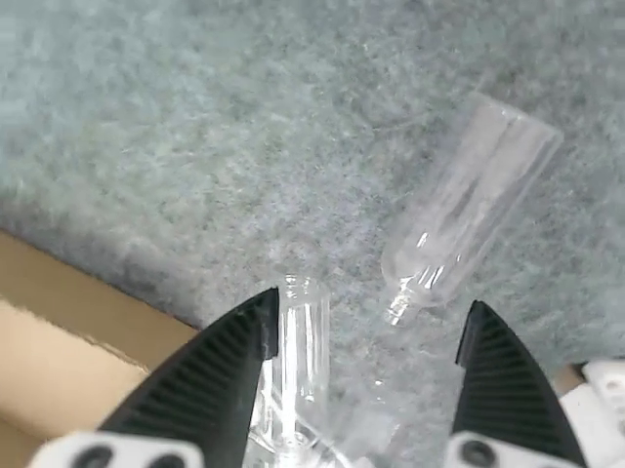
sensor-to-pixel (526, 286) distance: 232 mm
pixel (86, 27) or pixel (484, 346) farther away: pixel (86, 27)
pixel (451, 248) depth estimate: 231 mm
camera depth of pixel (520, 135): 208 mm
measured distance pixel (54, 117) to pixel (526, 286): 267 mm
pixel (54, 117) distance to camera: 238 mm
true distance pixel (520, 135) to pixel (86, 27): 219 mm
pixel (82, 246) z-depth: 261 mm
